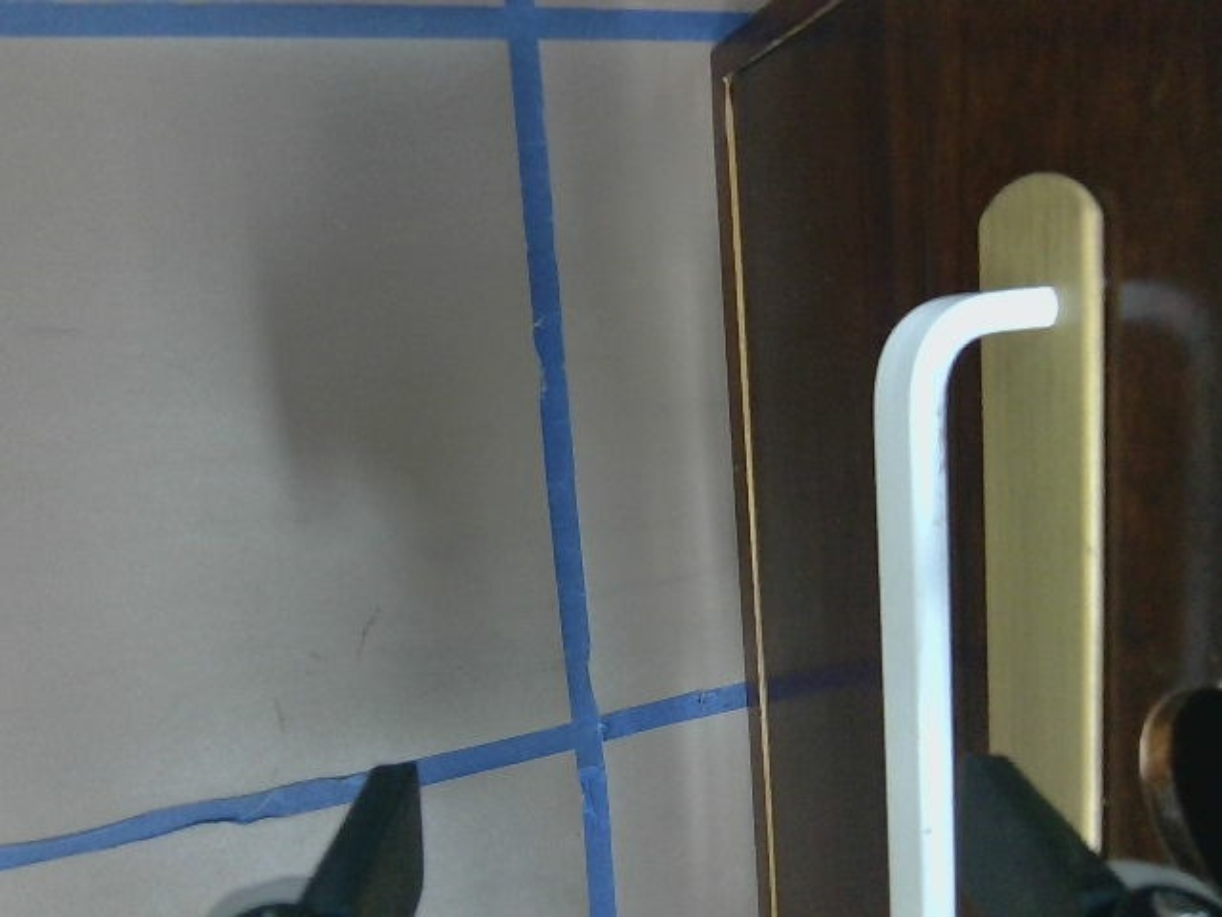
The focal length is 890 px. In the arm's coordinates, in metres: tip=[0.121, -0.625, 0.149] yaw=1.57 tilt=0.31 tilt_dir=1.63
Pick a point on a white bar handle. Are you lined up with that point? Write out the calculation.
White bar handle: pixel (915, 575)
Where the gripper would land: (521, 590)
Error right in the picture ≈ 0.042 m
Error up in the picture ≈ 0.036 m
Picture right, in the arm's axes = (cos(yaw), sin(yaw)) = (cos(1.57), sin(1.57)) = (0.001, 1.000)
Picture up, in the arm's axes = (-sin(yaw), cos(yaw)) = (-1.000, 0.001)
Move = error right × picture right + error up × picture up = 0.042 × (0.001, 1.000) + 0.036 × (-1.000, 0.001) = (-0.036, 0.042) m
Target = tip + move = (0.121, -0.625) + (-0.036, 0.042) = (0.085, -0.583) m
Length of the move = √((-0.036)² + 0.042²) = 0.055 m
Lined up (within 0.02 m)? 0.055 ≥ 0.02, so no
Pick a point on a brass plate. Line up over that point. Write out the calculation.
Brass plate: pixel (1045, 480)
Where the gripper would land: (521, 590)
Error right in the picture ≈ 0.070 m
Error up in the picture ≈ 0.052 m
Picture right, in the arm's axes = (cos(yaw), sin(yaw)) = (cos(1.57), sin(1.57)) = (0.001, 1.000)
Picture up, in the arm's axes = (-sin(yaw), cos(yaw)) = (-1.000, 0.001)
Move = error right × picture right + error up × picture up = 0.070 × (0.001, 1.000) + 0.052 × (-1.000, 0.001) = (-0.052, 0.070) m
Target = tip + move = (0.121, -0.625) + (-0.052, 0.070) = (0.069, -0.555) m
Length of the move = √((-0.052)² + 0.070²) = 0.087 m
Lined up before the move (within 0.02 m)? 0.087 ≥ 0.02, so no
